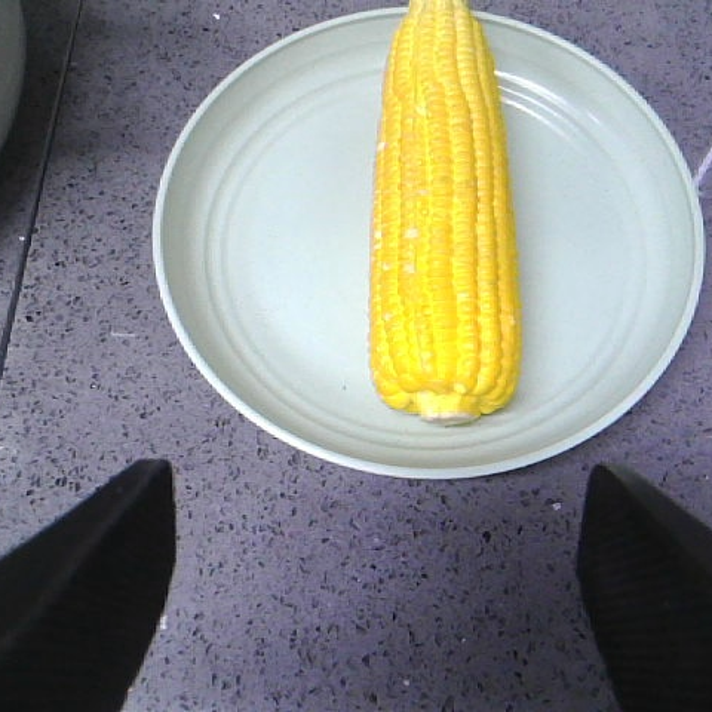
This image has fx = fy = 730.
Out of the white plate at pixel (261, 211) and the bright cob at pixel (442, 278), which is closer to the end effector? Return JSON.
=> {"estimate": "bright cob"}
